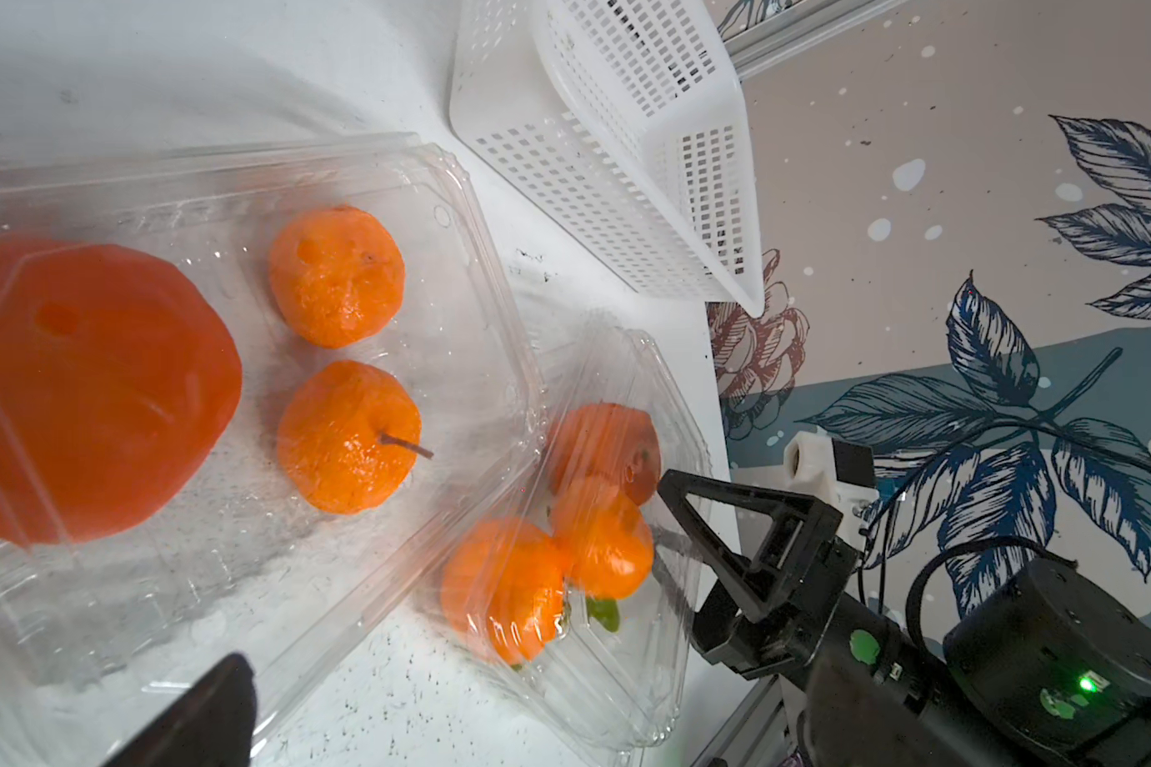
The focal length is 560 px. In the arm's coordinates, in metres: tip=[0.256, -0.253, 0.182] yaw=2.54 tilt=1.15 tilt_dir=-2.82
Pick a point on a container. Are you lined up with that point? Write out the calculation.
Container: pixel (23, 653)
Where the gripper would land if lowered straight down: (130, 625)
Error right in the image ≈ -0.026 m
Error up in the image ≈ -0.006 m
Image right, in the arm's axes = (cos(yaw), sin(yaw)) = (cos(2.54), sin(2.54)) = (-0.824, 0.566)
Image up, in the arm's axes = (-sin(yaw), cos(yaw)) = (-0.566, -0.824)
Move = error right · image right + error up · image up = -0.026 · (-0.824, 0.566) + (-0.006) · (-0.566, -0.824) = (0.025, -0.010) m
Goal = tip + move = (0.256, -0.253) + (0.025, -0.010) = (0.281, -0.263) m
Length of the move = √(0.025² + (-0.010)²) = 0.027 m
Lined up (within 0.02 m)? 0.027 ≥ 0.02, so no
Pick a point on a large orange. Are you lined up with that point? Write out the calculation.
Large orange: pixel (351, 406)
Where the gripper would land if lowered straight down: (130, 625)
Error right in the image ≈ 0.048 m
Error up in the image ≈ 0.075 m
Image right, in the arm's axes = (cos(yaw), sin(yaw)) = (cos(2.54), sin(2.54)) = (-0.824, 0.566)
Image up, in the arm's axes = (-sin(yaw), cos(yaw)) = (-0.566, -0.824)
Move = error right · image right + error up · image up = 0.048 · (-0.824, 0.566) + 0.075 · (-0.566, -0.824) = (-0.082, -0.035) m
Goal = tip + move = (0.256, -0.253) + (-0.082, -0.035) = (0.174, -0.288) m
Length of the move = √((-0.082)² + (-0.035)²) = 0.089 m
Lined up (within 0.02 m)? 0.089 ≥ 0.02, so no
